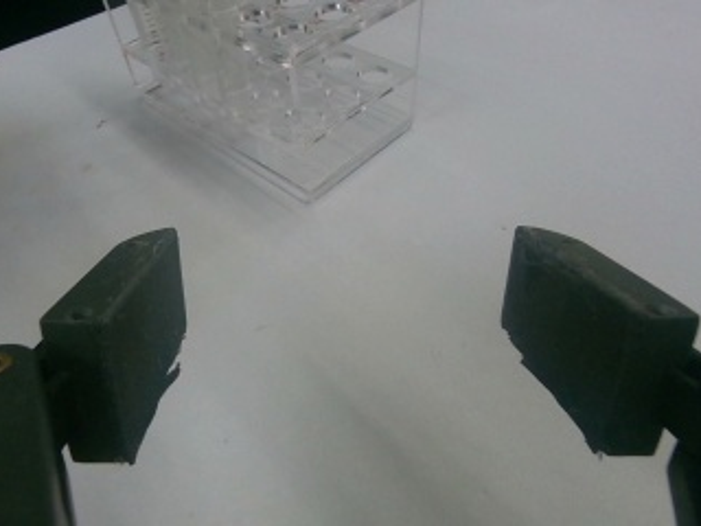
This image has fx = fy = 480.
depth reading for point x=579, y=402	84 mm
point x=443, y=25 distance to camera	337 mm
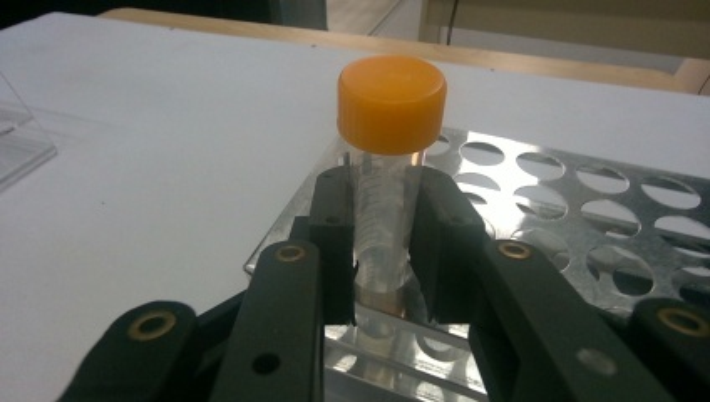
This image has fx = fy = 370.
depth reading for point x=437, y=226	74 mm
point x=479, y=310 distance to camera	74 mm
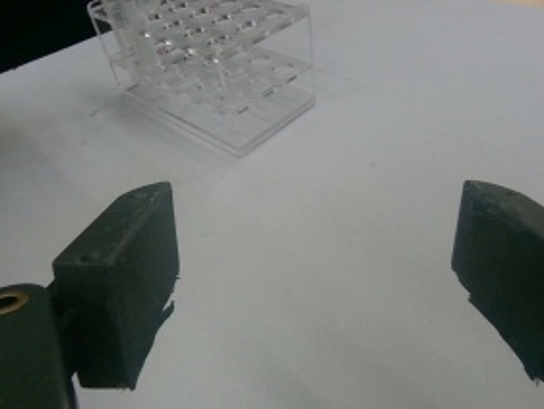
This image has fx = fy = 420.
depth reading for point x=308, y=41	401 mm
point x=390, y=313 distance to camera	191 mm
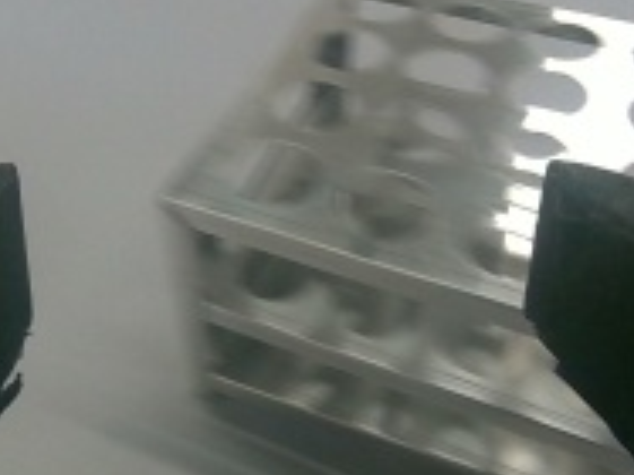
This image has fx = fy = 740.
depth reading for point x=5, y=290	89 mm
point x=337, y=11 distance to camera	192 mm
